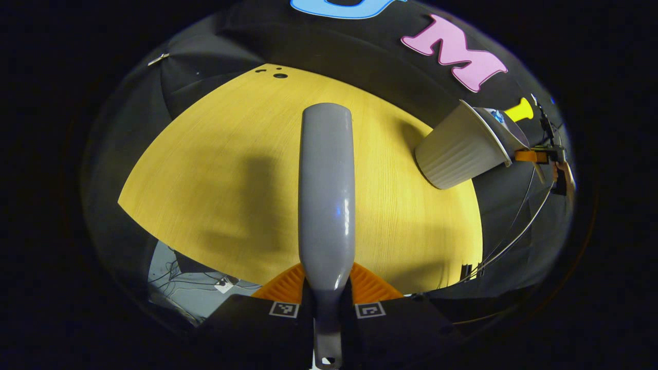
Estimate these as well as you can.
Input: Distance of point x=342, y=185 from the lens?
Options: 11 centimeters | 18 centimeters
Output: 11 centimeters
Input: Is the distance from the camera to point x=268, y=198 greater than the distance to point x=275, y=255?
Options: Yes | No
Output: Yes
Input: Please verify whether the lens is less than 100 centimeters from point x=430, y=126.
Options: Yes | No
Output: Yes
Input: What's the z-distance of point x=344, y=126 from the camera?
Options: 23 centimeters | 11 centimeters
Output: 11 centimeters
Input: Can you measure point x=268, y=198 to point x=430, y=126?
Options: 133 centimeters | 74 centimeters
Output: 74 centimeters
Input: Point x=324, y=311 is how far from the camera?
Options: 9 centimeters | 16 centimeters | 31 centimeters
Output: 9 centimeters
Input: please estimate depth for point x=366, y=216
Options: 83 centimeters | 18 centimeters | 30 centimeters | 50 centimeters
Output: 30 centimeters
